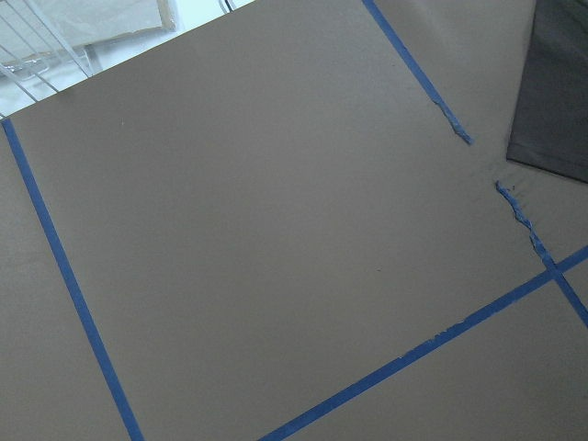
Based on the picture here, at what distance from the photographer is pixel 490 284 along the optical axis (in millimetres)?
400

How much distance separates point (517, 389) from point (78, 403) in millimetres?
389

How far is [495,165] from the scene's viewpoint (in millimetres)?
428

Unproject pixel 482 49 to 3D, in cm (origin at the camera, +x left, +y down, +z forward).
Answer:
(-20.2, -18.7, 45.8)

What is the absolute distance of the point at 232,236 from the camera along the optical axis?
41.2 cm

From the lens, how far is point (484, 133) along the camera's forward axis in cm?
43.6

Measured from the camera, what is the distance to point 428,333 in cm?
39.0

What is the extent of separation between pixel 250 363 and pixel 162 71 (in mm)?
313

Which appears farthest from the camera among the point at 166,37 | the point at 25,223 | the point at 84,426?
the point at 166,37

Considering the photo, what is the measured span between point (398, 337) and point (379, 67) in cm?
27.7

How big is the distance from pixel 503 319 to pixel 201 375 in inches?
10.98

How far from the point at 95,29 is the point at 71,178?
0.798ft

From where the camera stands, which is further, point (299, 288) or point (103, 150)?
point (103, 150)

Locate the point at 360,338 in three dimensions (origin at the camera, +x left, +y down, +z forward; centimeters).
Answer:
(-6.0, 10.5, 38.9)

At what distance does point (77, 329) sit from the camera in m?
0.39

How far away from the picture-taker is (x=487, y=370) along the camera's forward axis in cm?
38.2

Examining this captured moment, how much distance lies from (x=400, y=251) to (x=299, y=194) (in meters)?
0.11

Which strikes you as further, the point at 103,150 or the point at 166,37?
the point at 166,37

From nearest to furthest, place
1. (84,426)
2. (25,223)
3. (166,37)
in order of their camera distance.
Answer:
(84,426) → (25,223) → (166,37)

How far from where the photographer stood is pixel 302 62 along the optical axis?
1.494ft

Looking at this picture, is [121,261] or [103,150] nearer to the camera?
[121,261]

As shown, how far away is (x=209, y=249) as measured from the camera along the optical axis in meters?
0.41

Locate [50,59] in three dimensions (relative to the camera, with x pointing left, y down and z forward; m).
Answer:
(0.298, -0.200, 0.520)
